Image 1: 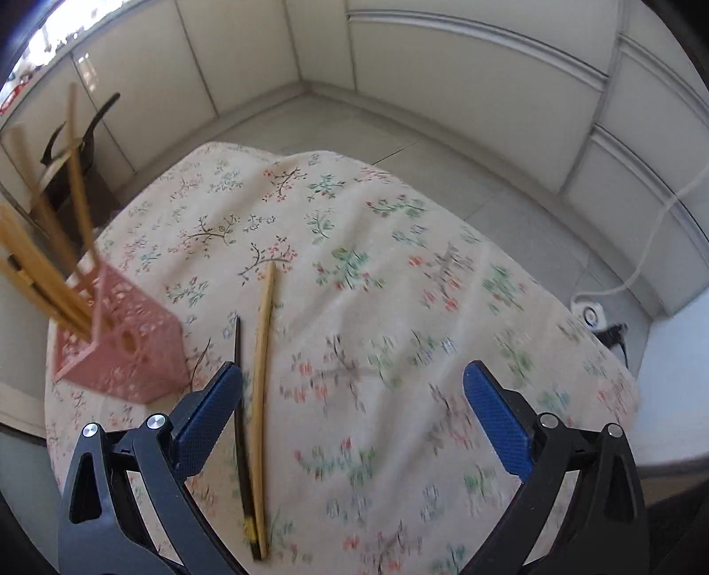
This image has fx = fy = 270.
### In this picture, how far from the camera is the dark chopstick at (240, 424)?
0.162 m

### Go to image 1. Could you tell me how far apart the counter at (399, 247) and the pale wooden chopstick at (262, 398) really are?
0.157 m

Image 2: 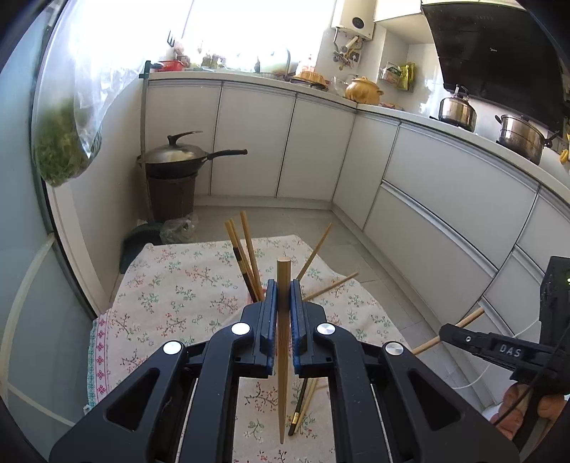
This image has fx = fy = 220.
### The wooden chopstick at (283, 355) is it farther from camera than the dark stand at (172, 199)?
no

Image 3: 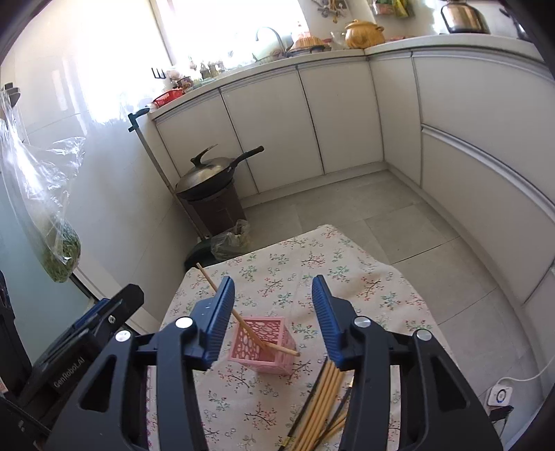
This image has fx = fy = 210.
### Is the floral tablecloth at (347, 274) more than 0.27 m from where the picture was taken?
yes

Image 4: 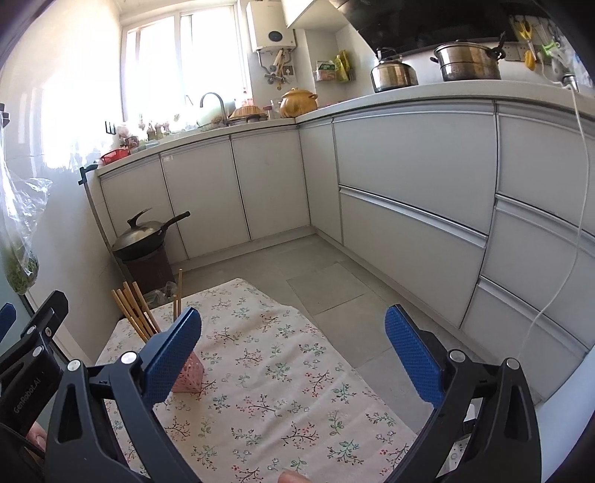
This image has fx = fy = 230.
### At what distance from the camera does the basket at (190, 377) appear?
0.328 m

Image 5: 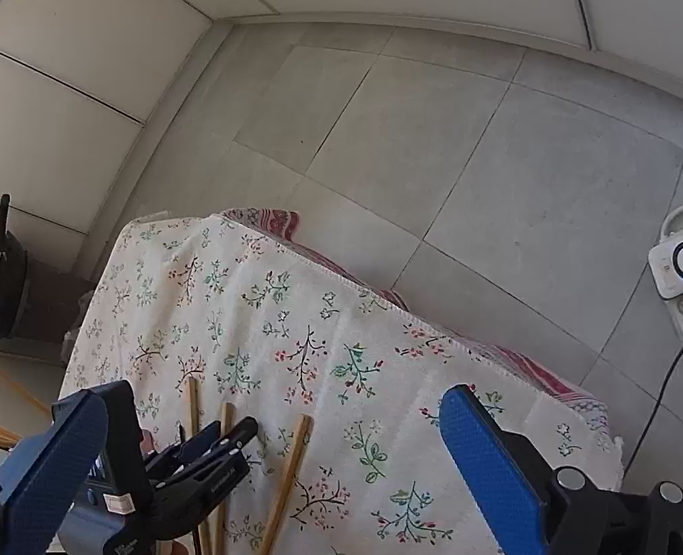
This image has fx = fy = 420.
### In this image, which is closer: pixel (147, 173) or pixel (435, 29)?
pixel (435, 29)

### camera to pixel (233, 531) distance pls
0.305 m

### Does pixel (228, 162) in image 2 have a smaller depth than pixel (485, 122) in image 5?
no

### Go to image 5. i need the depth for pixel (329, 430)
0.287 m

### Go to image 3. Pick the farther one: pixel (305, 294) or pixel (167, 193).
pixel (167, 193)

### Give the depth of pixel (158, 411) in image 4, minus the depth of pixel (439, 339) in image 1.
0.110 m

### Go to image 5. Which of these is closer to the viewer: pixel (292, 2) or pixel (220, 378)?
pixel (220, 378)

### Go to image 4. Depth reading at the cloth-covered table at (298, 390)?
0.338 m

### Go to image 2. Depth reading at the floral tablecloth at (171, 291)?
0.397 m

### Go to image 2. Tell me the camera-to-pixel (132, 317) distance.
0.319 m

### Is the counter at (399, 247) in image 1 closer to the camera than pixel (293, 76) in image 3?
yes

